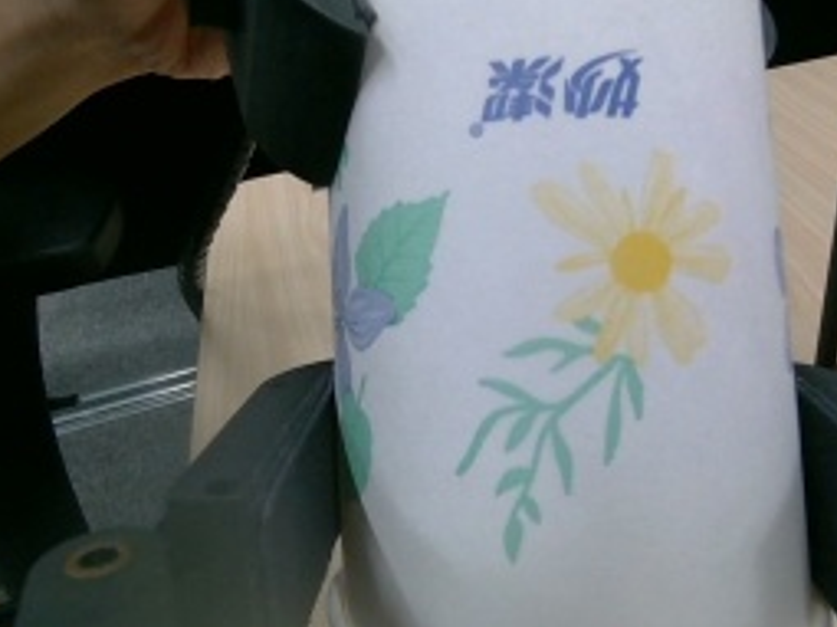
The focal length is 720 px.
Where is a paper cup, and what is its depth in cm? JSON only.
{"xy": [579, 615], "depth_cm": 6.9}
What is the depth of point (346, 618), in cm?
8.4
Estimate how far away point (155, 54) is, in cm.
20.9
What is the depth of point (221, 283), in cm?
35.6
